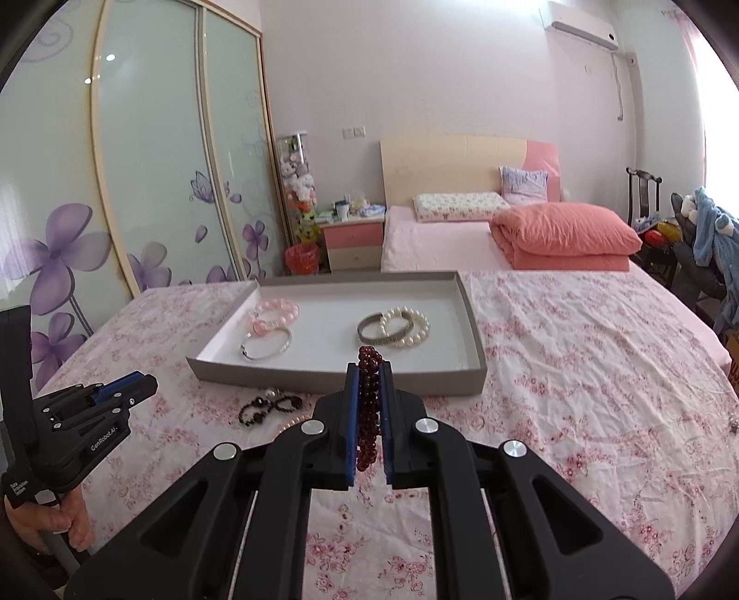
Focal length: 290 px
Report the depth value at the surface at [449, 437].
0.07 m

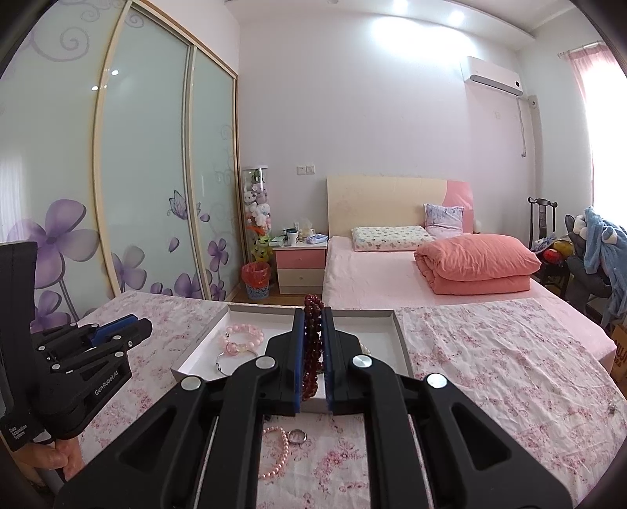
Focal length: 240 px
Report the depth value at the surface at [323, 118].
2.04 m

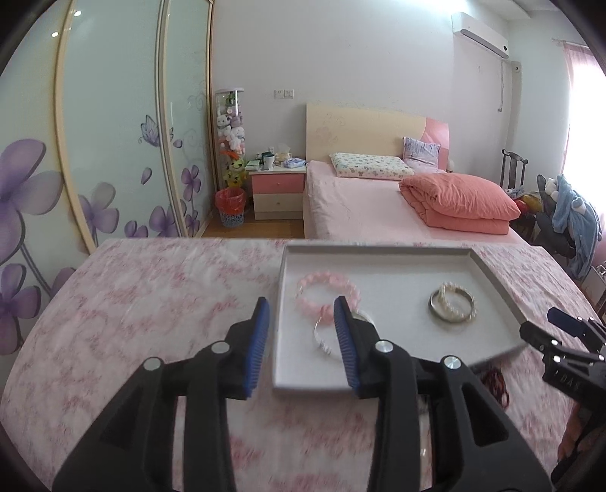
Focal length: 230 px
Report the depth value at the surface at [472, 293].
0.28 m

